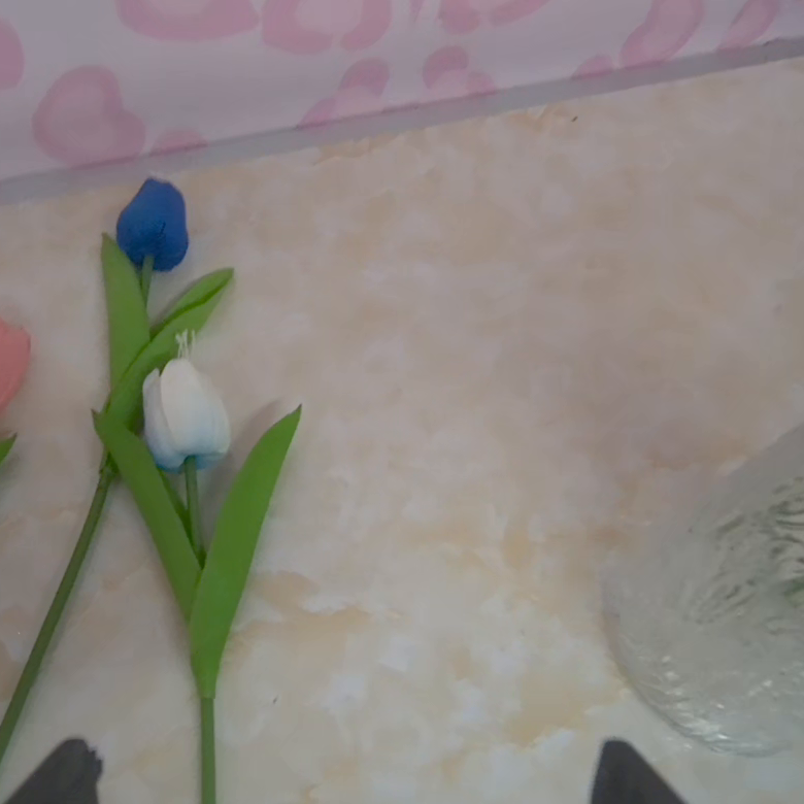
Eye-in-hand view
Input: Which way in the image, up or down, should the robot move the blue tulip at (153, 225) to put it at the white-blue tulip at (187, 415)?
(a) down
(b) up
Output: (a)
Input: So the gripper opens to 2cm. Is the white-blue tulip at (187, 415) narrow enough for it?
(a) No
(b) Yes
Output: (a)
